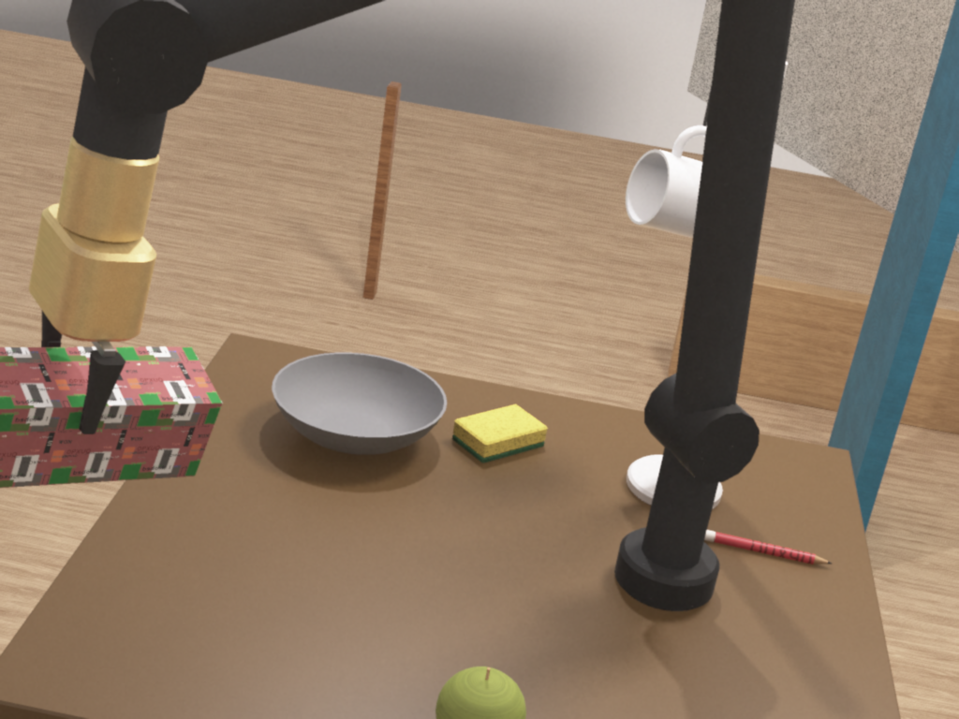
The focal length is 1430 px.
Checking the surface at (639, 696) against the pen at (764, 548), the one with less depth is the surface at (639, 696).
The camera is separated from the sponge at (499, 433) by 1.51 m.
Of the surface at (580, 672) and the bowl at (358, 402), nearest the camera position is the surface at (580, 672).
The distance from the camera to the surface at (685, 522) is 1.28 m.
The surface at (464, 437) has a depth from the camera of 1.51 m.
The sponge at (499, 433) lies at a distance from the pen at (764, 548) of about 0.30 m.
